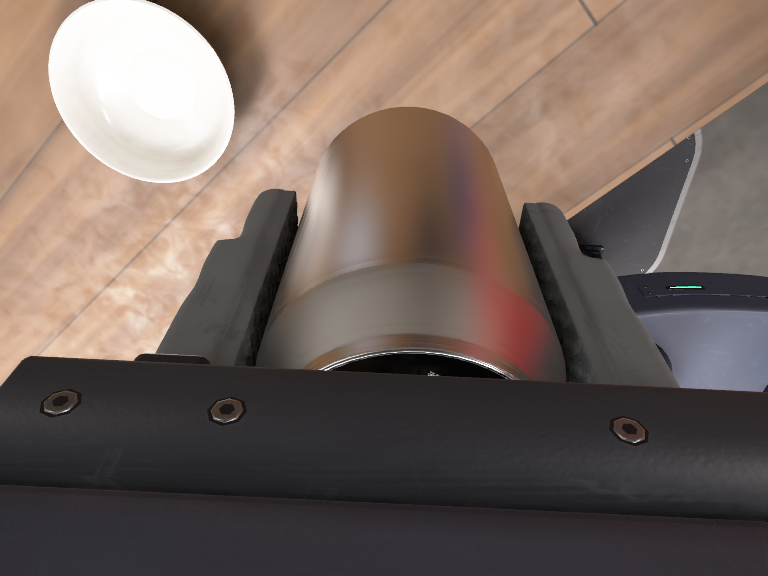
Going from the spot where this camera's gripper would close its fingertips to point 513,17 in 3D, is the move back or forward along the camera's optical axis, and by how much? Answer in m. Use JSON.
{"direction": "forward", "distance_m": 0.312}

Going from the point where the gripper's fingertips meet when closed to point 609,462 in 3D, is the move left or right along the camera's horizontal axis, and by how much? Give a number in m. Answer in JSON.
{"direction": "right", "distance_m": 0.020}

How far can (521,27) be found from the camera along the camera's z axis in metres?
0.479

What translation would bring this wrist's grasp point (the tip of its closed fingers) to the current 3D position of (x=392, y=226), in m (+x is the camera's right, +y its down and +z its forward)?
(-0.005, 0.006, -0.054)

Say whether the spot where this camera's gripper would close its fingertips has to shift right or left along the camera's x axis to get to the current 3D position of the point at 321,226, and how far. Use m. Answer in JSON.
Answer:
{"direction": "left", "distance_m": 0.020}

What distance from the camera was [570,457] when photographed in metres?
0.068

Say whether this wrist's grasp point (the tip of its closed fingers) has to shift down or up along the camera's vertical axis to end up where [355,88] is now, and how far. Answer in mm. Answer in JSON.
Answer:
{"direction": "up", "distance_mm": 161}

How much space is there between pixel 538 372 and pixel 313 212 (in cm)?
6.6

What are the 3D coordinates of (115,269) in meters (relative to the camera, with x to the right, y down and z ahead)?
(-0.294, -0.020, 0.627)

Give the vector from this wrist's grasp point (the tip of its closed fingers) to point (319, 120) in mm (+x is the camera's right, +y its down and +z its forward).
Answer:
(-66, -137, 365)

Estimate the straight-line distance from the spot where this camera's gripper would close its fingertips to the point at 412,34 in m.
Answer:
0.378

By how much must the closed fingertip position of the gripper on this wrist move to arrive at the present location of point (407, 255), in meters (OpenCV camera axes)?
(-0.003, 0.012, -0.063)

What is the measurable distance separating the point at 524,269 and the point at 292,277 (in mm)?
46

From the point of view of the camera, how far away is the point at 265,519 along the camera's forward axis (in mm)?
59

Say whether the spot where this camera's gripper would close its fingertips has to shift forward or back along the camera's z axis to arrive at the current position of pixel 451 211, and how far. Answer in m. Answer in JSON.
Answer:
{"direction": "back", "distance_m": 0.047}

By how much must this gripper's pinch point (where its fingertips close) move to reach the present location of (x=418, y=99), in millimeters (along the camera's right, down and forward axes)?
(24, -152, 352)

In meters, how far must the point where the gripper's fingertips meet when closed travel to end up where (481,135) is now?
0.398

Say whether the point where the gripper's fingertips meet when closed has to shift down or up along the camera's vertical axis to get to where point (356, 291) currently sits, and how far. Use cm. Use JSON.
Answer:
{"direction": "down", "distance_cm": 1.8}

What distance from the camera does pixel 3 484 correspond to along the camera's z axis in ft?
0.210

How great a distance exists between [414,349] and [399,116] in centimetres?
9.8
